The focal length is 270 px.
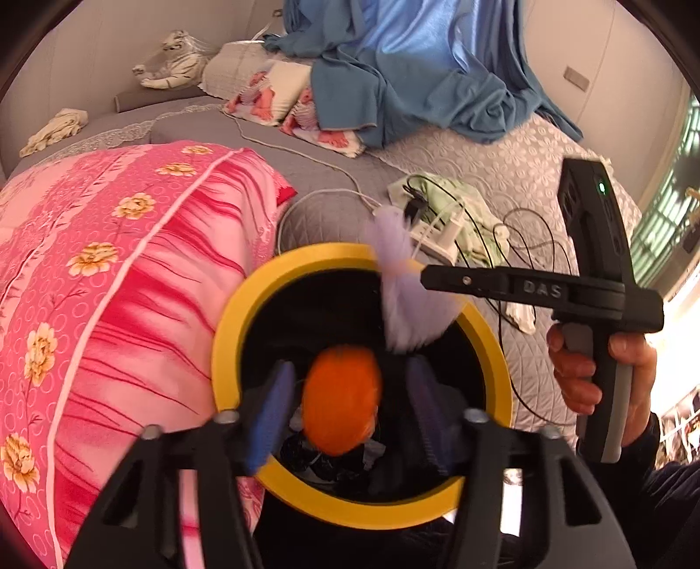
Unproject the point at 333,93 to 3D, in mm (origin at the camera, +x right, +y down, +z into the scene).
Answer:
(-64, -764, 793)

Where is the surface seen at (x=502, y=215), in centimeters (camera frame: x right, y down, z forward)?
(52.6, -28.4, 79.0)

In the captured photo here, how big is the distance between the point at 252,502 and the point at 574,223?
11.66 inches

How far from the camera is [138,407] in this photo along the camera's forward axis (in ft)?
0.35

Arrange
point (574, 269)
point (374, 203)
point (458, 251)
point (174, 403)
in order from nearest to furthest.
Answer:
point (174, 403)
point (458, 251)
point (374, 203)
point (574, 269)

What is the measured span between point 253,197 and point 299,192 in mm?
228

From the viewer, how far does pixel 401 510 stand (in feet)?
0.44

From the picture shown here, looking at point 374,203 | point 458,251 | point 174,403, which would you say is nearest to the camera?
point 174,403

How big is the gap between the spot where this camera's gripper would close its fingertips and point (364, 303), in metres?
0.18

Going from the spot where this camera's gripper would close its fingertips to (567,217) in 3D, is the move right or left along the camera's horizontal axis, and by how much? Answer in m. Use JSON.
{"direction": "right", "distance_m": 0.176}

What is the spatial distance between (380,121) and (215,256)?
2.773ft

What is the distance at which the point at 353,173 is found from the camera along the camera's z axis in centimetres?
73.6

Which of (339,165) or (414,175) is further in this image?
(339,165)

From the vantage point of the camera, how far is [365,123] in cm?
78.5

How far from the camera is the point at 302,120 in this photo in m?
0.86

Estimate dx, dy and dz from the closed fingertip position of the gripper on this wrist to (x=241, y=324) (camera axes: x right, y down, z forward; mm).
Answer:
(-84, -14, 66)

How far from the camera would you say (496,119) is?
65.6 centimetres

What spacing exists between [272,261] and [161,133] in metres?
1.12

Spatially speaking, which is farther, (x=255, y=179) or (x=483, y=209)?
(x=483, y=209)

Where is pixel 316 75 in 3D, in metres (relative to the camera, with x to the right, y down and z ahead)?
(-0.139, -0.926, 0.834)

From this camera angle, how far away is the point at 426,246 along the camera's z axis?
517 millimetres

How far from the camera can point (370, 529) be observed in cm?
12.0

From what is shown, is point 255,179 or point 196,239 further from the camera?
point 255,179

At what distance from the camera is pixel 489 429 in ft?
0.22

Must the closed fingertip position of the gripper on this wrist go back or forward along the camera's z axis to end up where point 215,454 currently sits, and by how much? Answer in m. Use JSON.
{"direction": "back", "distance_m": 0.073}

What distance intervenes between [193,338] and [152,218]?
0.13m

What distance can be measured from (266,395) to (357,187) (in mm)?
648
